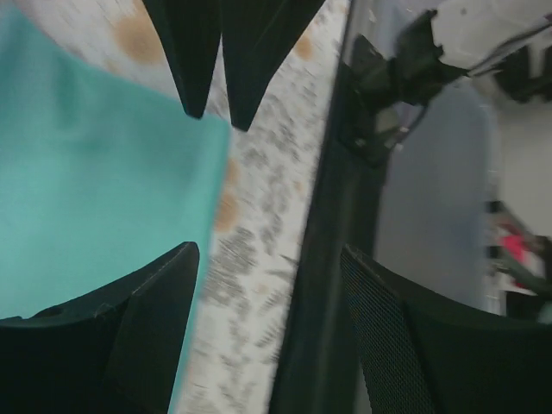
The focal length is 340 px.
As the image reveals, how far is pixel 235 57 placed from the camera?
139mm

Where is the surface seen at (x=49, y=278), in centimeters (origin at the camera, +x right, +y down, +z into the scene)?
(-15.6, 4.8, 23.8)

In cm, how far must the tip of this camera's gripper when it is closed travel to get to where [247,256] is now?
19.8

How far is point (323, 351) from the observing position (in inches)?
15.27

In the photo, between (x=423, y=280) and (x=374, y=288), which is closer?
(x=374, y=288)

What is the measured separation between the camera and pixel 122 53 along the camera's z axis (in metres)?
0.294

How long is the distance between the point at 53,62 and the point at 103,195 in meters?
0.109

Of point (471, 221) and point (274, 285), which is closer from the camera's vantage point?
point (274, 285)

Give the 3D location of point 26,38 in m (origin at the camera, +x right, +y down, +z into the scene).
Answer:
(-0.182, -0.128, 0.250)

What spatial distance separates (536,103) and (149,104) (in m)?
2.550

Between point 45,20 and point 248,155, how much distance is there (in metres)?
0.205

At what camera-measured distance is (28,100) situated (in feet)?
0.805

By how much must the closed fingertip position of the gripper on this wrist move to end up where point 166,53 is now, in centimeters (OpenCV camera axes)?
(-4.6, -9.0, 0.4)

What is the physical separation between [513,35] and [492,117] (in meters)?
0.627

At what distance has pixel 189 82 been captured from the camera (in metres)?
0.164

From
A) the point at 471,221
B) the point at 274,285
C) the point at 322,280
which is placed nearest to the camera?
the point at 274,285

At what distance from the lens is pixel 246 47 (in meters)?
0.136

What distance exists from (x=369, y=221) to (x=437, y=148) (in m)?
0.282

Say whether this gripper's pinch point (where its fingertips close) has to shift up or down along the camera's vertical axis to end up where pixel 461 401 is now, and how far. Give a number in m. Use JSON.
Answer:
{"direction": "down", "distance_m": 0.017}

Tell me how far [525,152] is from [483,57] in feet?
6.774

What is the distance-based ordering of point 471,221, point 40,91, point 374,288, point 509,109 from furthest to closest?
point 509,109 > point 471,221 > point 40,91 > point 374,288

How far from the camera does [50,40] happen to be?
0.261m

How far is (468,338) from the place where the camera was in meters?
0.053

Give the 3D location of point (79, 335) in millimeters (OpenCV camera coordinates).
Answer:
(-34, 22, 60)

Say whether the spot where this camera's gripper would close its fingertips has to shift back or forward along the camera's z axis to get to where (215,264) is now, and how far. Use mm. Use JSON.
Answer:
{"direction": "forward", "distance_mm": 171}

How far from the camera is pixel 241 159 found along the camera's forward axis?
356 mm

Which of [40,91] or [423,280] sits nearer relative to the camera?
[40,91]
